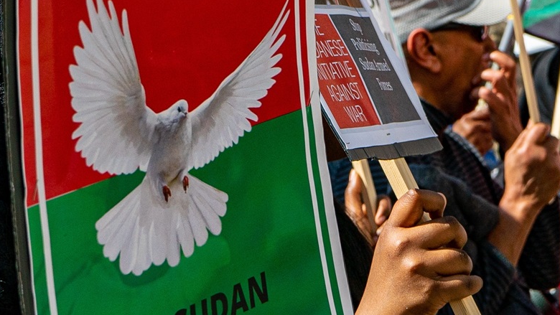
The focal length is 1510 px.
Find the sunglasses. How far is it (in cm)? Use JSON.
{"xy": [467, 29], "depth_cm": 306.8}
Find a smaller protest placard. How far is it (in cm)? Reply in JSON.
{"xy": [360, 61], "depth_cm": 164.9}
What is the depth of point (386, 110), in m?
1.629
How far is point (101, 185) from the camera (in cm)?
126.1
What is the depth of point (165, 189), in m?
1.314
